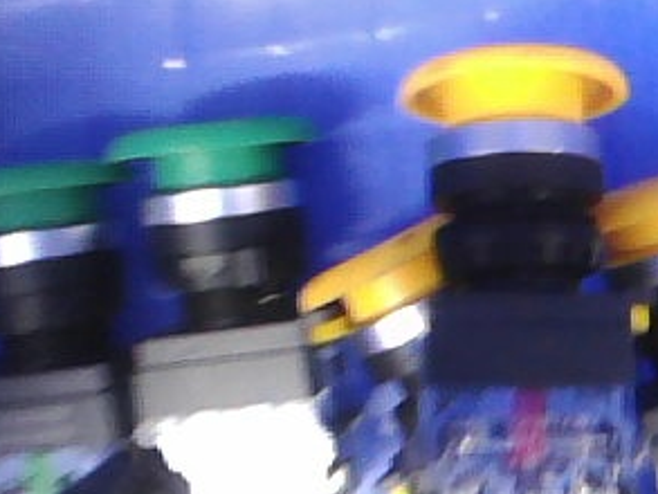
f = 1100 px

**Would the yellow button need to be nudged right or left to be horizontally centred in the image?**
left

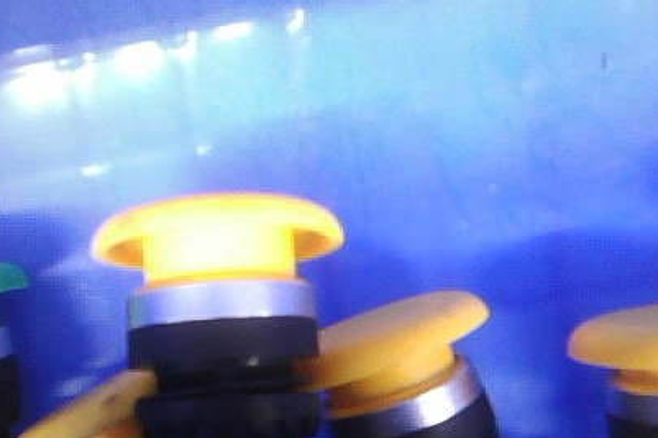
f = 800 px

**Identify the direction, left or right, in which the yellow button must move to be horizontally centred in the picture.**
right

